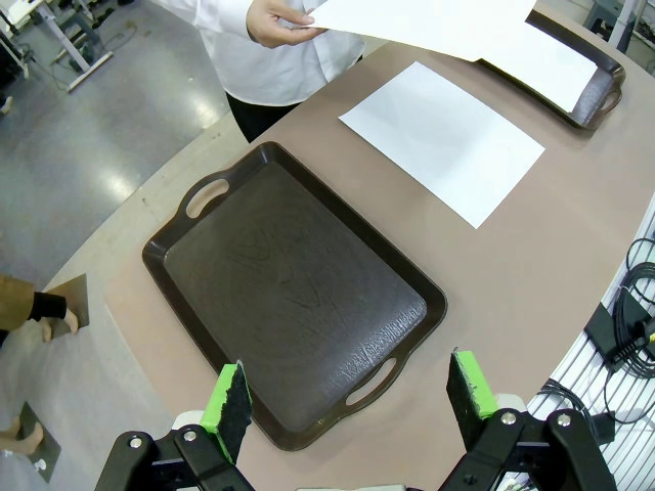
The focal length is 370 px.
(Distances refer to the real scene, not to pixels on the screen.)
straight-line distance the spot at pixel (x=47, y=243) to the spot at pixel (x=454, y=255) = 2193 mm
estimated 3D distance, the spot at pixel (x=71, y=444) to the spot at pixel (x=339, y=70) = 1894 mm
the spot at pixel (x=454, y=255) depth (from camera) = 502 mm
